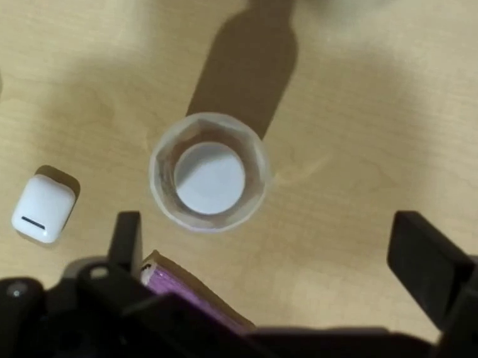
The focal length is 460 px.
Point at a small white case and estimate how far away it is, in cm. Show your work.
Location: (46, 201)
Opposite edges: (30, 236), (56, 182)
Span in pixels = √((56 − 30)² + (236 − 182)²) = 60 px
True span ≈ 5.1 cm
Depth = focal length × true span ÷ span in pixels = 460 × 5.1 ÷ 60 = 39.1 cm
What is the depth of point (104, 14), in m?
0.397
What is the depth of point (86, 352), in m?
0.116
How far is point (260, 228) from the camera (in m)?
0.401
